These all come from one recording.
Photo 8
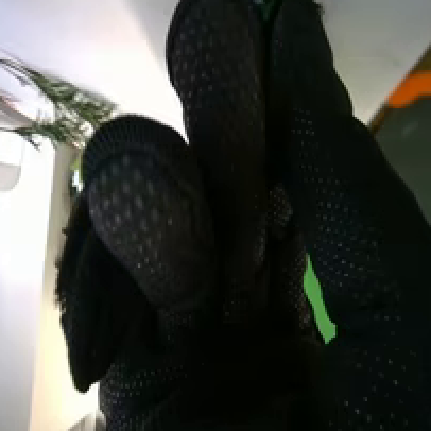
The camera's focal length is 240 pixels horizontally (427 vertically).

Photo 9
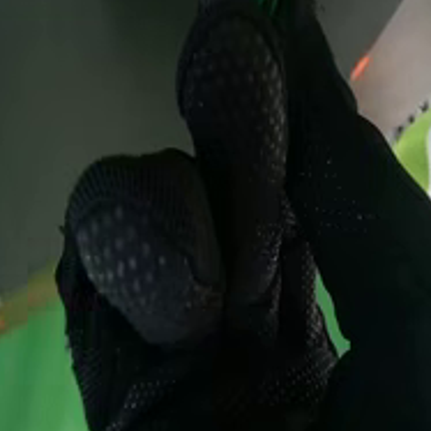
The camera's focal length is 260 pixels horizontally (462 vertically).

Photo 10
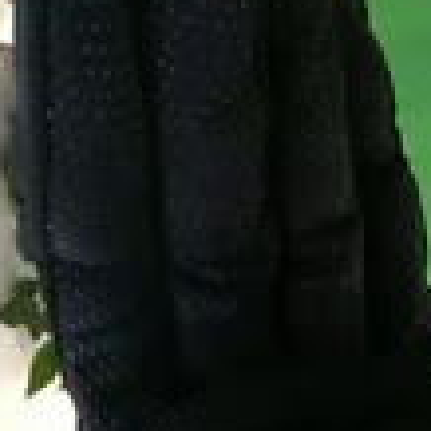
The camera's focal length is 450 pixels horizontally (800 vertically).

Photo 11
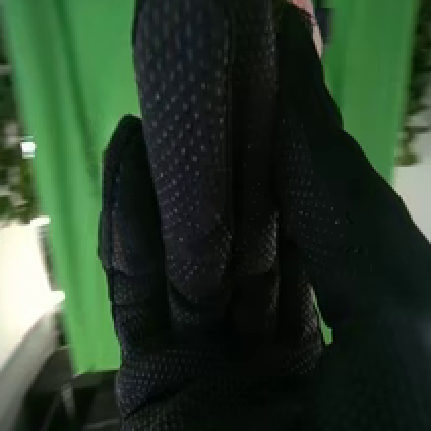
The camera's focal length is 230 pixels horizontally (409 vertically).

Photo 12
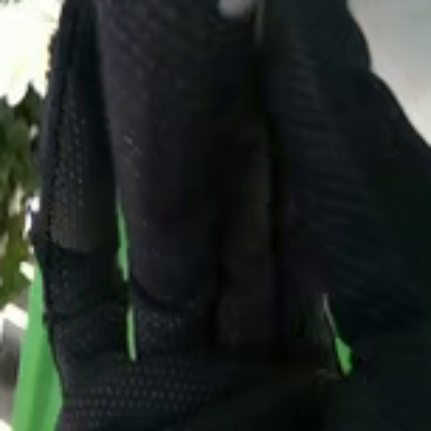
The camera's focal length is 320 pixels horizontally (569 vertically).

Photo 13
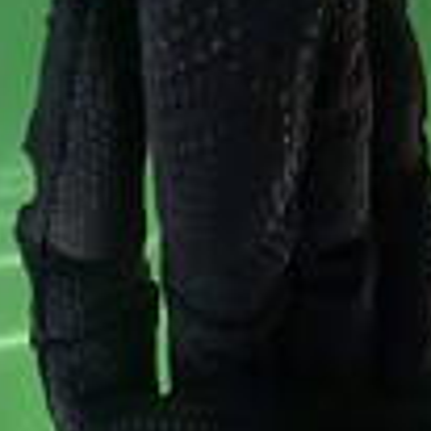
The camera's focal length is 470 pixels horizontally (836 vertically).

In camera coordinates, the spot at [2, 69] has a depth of 1.15 meters.
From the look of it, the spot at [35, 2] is 1.14 meters from the camera.
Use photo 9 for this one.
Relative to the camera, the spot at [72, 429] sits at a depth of 1.16 meters.
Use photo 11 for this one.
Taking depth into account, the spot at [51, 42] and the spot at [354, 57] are 1.48 meters apart.
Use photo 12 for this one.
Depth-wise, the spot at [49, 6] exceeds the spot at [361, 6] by 0.06 meters.
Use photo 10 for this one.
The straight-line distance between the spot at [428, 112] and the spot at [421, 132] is 0.04 meters.
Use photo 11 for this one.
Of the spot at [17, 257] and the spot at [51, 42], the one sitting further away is the spot at [17, 257].
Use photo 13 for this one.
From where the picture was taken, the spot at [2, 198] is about 1.18 meters away.
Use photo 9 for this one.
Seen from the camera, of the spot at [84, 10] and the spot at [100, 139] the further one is the spot at [100, 139].
